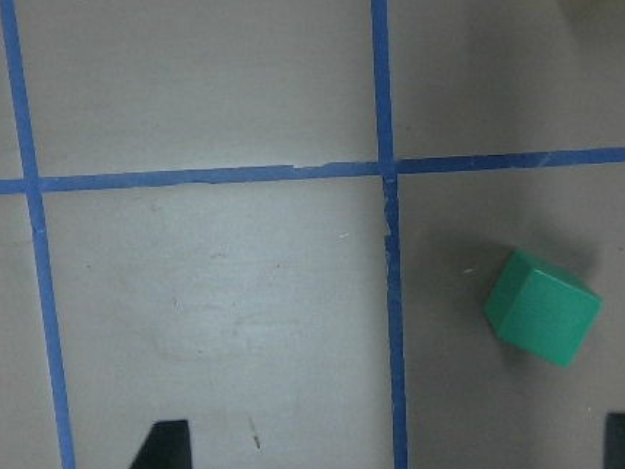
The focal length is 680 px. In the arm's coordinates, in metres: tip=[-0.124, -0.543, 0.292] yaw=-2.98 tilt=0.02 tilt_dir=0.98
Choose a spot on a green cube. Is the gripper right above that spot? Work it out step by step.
Green cube: pixel (542, 309)
Spot straight below the gripper: (367, 217)
Offset right in the image ≈ 0.105 m
Offset up in the image ≈ -0.051 m
Image right, in the arm's axes = (cos(yaw), sin(yaw)) = (cos(-2.98), sin(-2.98)) = (-0.987, -0.161)
Image up, in the arm's axes = (-sin(yaw), cos(yaw)) = (0.161, -0.987)
Move = offset right * image right + offset up * image up = 0.105 * (-0.987, -0.161) + (-0.051) * (0.161, -0.987) = (-0.112, 0.033) m
Goal = tip + move = (-0.124, -0.543) + (-0.112, 0.033) = (-0.236, -0.510) m
Distance to move = sqrt((-0.112)^2 + 0.033^2) = 0.117 m
Lined up (within 0.02 m)? 0.117 >= 0.02, so no
